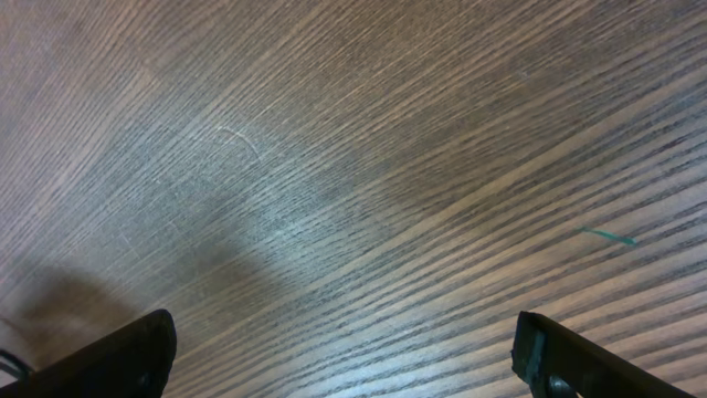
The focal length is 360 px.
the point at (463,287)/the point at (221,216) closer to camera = The point at (463,287).
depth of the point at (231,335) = 7.6 inches.
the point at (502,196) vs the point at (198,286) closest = The point at (502,196).
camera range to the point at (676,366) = 5.0 inches.
